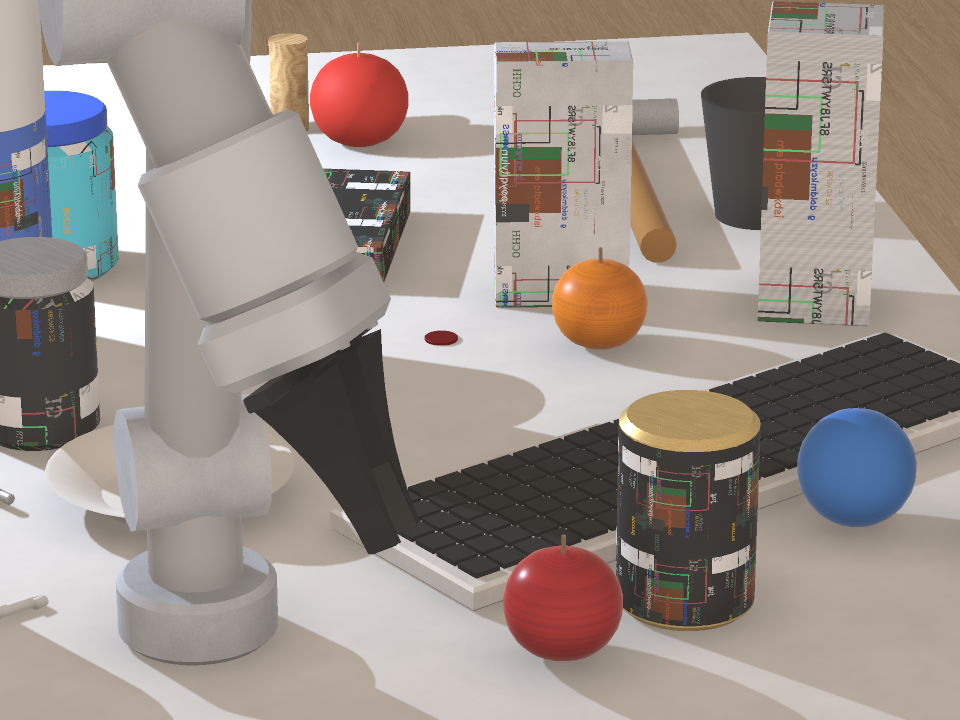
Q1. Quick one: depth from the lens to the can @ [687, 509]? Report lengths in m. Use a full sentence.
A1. By my estimate, the can @ [687, 509] is 1.68m from the camera.

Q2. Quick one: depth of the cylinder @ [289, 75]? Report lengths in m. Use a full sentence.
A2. By my estimate, the cylinder @ [289, 75] is 2.45m from the camera.

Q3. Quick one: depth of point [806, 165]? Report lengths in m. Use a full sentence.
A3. By my estimate, point [806, 165] is 2.07m from the camera.

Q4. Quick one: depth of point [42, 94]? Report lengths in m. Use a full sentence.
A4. By my estimate, point [42, 94] is 2.01m from the camera.

